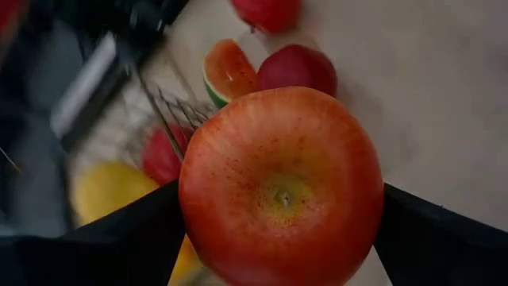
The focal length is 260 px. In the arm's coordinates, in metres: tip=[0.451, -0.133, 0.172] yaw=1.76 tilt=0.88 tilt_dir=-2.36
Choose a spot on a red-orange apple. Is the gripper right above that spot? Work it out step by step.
Red-orange apple: pixel (282, 187)
Going straight down, the gripper lands at: (279, 190)
Offset right in the image ≈ 0.014 m
Offset up in the image ≈ -0.005 m
Image right, in the arm's axes = (cos(yaw), sin(yaw)) = (cos(1.76), sin(1.76)) = (-0.188, 0.982)
Image up, in the arm's axes = (-sin(yaw), cos(yaw)) = (-0.982, -0.188)
Move = offset right × image right + offset up × image up = 0.014 × (-0.188, 0.982) + (-0.005) × (-0.982, -0.188) = (0.002, 0.015) m
New position = tip + move = (0.451, -0.133) + (0.002, 0.015) = (0.453, -0.118) m
Distance to move = √(0.002² + 0.015²) = 0.015 m
Lined up (within 0.02 m)? 0.015 < 0.02, so yes
